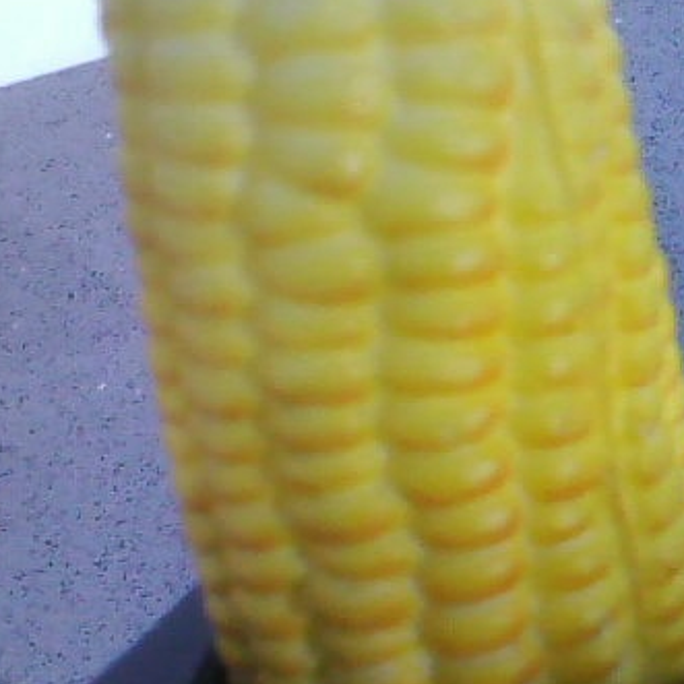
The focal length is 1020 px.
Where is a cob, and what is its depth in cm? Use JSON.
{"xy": [420, 375], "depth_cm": 7.8}
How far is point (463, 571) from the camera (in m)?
0.082
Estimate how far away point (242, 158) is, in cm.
7.4
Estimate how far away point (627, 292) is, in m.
0.085
